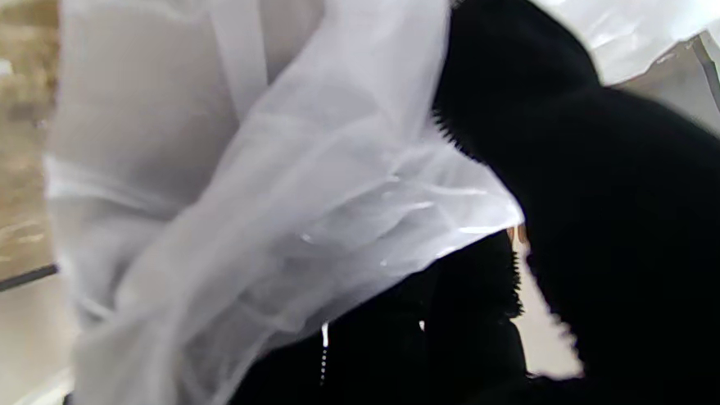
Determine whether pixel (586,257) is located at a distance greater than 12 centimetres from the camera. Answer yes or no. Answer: no
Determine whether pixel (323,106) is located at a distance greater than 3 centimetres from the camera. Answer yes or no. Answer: yes
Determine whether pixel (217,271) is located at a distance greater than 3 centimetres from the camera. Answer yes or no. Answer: yes
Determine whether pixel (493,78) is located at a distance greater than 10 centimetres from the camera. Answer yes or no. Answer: no
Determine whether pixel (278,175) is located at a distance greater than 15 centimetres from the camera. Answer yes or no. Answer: no
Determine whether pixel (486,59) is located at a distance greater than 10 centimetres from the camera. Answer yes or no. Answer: no
